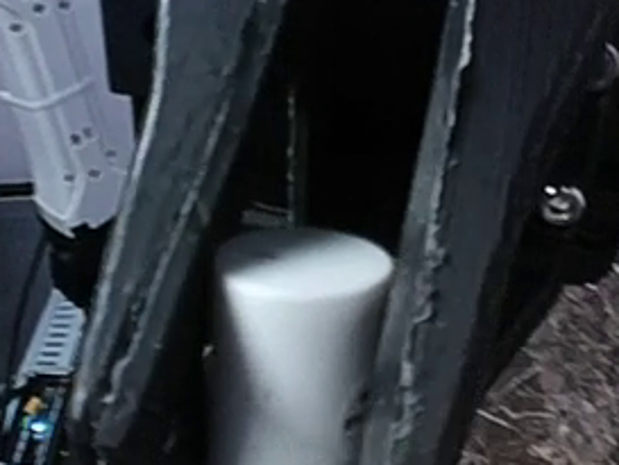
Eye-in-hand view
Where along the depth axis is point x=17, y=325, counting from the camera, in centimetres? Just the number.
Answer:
65.3
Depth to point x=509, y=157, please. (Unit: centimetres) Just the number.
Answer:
6.5
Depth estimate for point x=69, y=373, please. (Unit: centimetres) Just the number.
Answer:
60.9
